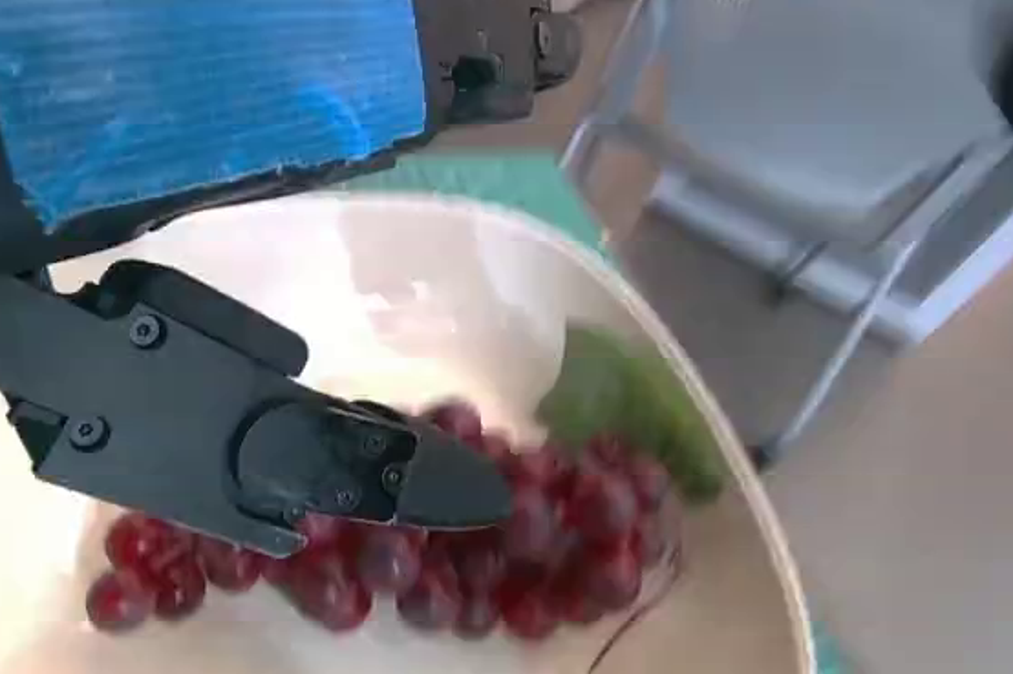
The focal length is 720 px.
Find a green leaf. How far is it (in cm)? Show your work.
Position in the image: (613, 389)
Endpoints: (558, 375), (716, 444)
Span in pixels = sqrt((716 - 558)**2 + (444 - 375)**2) = 172 px
True span ~ 6.6 cm
Depth = focal length * true span / span in pixels = 720 * 6.6 / 172 = 27.6 cm
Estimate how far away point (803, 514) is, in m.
1.309
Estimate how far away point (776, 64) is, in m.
0.933
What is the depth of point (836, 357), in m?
1.258
